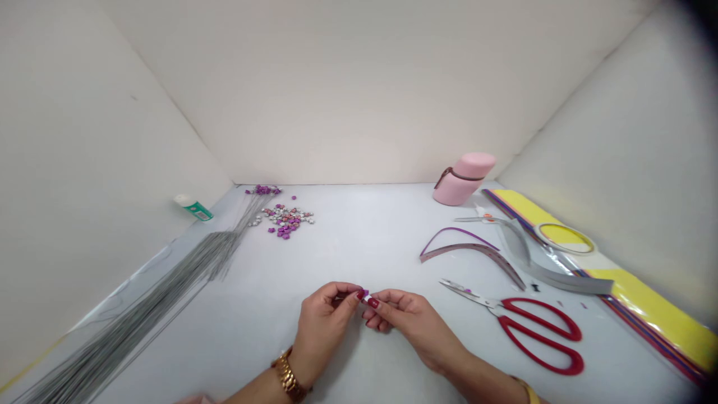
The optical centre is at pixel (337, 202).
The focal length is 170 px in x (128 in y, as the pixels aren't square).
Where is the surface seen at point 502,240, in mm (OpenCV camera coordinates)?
(343, 105, 363)

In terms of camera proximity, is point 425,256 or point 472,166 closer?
point 425,256

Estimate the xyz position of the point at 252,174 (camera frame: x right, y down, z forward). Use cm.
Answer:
(-26.6, -11.5, 54.6)

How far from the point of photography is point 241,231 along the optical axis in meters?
0.390

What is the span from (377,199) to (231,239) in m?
0.374

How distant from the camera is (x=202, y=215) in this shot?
39.3cm

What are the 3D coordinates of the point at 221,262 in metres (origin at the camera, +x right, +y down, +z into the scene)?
(-0.221, 0.153, 0.333)

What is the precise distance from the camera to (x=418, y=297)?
0.231 meters

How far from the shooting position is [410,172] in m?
0.565

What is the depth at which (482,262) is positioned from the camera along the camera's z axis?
1.077 ft

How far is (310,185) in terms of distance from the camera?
1.773 feet

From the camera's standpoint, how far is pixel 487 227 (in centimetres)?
39.4

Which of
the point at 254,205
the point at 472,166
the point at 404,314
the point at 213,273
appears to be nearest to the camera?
the point at 404,314

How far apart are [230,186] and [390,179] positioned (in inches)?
19.53

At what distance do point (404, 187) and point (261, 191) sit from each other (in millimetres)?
424

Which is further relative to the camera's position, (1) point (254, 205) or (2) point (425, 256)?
(1) point (254, 205)

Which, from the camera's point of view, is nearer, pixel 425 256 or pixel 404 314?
pixel 404 314

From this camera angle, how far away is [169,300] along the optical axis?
0.929 ft

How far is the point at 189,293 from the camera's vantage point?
11.52 inches

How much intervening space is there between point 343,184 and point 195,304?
0.473m

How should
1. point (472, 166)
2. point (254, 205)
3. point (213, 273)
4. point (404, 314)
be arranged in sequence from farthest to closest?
point (254, 205)
point (472, 166)
point (213, 273)
point (404, 314)

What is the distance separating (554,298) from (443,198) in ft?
0.946

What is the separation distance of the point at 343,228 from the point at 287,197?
203mm
